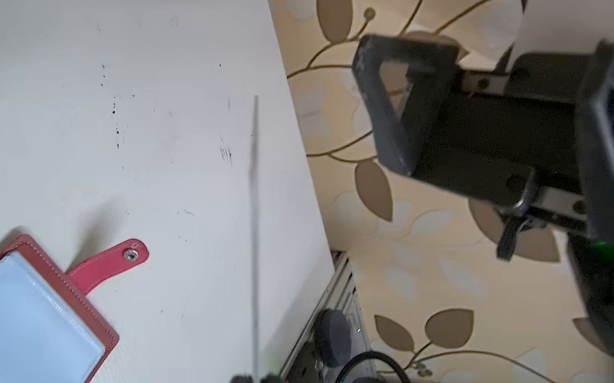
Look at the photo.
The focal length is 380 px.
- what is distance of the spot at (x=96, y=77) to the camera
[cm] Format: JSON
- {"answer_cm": 26.7}
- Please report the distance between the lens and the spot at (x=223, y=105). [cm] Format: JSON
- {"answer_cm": 41.1}
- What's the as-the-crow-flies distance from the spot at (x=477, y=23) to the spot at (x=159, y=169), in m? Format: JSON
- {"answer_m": 0.461}
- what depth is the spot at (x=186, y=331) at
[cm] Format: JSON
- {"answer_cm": 33.1}
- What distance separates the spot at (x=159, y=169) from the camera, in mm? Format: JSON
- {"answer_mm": 317}
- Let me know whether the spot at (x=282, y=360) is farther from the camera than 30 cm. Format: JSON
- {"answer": true}
